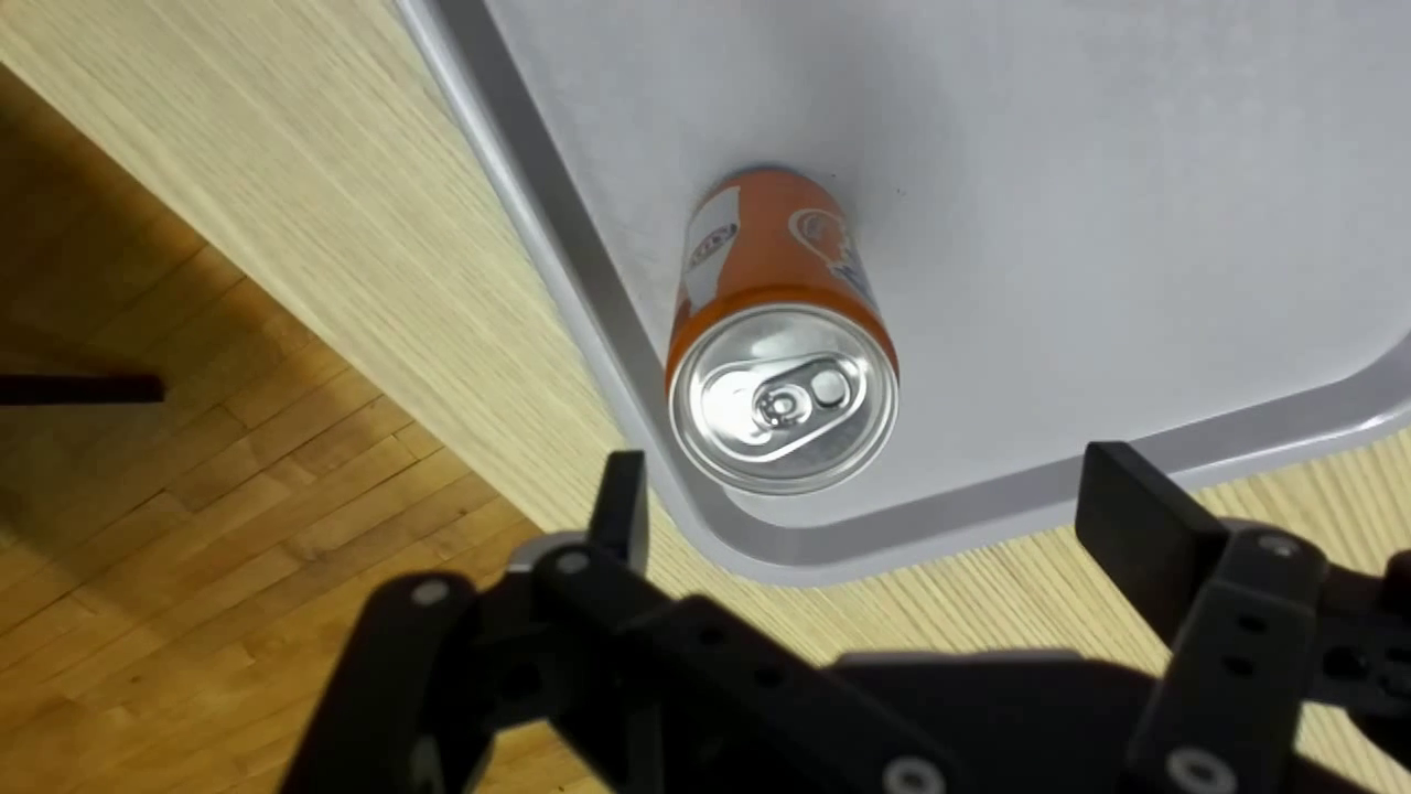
How wide is the orange can at (782,332), so I know how far to open the claw? Use centimetres. The orange can at (782,332): about 5.0 cm.
Would you say the orange can at (782,332) or the grey tray at (1102,254) is farther from the camera? The grey tray is the farther one.
